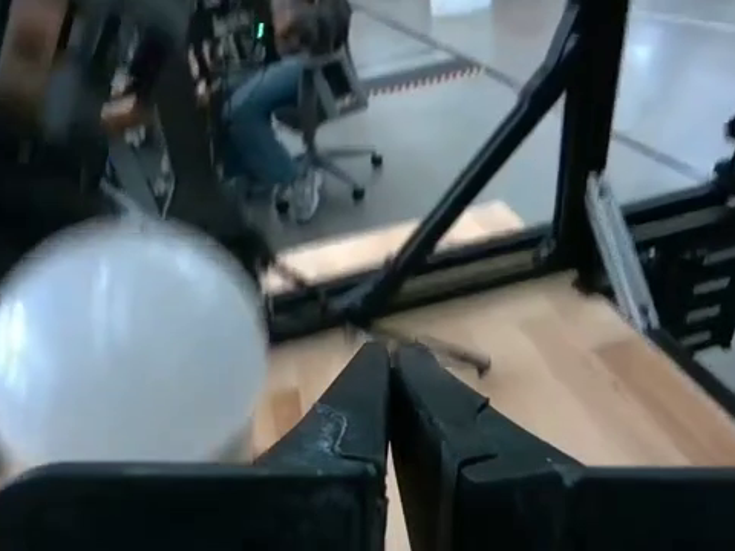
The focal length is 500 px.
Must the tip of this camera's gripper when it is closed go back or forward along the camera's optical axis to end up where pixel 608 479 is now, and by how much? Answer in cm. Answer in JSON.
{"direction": "back", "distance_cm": 7.4}

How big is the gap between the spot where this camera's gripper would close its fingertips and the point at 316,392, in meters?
0.362

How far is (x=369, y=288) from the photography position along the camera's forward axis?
508 millimetres

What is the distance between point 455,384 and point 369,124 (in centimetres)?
337.8

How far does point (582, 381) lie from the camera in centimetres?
42.7

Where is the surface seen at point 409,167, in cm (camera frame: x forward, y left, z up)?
(269.3, -22.3, 58.1)

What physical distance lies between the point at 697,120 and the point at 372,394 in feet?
10.437

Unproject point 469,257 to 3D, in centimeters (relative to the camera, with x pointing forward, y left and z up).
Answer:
(56.5, -11.4, 2.0)

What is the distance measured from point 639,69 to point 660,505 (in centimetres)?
404.2

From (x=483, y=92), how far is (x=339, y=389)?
12.259 ft

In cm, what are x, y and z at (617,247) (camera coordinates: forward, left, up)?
(48.0, -23.7, 2.7)

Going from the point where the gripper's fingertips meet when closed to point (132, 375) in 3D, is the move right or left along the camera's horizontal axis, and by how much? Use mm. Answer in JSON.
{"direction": "left", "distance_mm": 53}

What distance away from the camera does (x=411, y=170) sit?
267.3 cm

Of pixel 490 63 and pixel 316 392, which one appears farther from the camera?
pixel 490 63

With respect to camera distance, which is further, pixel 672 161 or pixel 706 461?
pixel 672 161

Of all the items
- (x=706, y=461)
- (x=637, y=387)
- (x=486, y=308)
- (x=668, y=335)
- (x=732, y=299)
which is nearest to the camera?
(x=706, y=461)

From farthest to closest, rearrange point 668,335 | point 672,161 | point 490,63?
point 490,63, point 672,161, point 668,335

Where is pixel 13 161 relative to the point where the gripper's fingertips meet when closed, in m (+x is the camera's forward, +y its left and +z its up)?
(0.011, 0.095, 0.049)

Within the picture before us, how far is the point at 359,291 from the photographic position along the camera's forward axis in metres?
0.517

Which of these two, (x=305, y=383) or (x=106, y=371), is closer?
(x=106, y=371)

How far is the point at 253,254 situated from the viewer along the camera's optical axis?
447 mm

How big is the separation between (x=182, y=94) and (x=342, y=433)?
437 millimetres

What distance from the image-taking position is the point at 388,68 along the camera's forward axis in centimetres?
395.9

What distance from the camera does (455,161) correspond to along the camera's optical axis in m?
2.677

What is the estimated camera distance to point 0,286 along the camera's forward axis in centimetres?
12.5

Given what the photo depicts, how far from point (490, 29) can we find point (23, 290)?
16.366 ft

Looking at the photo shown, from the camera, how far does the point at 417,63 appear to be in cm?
395.9
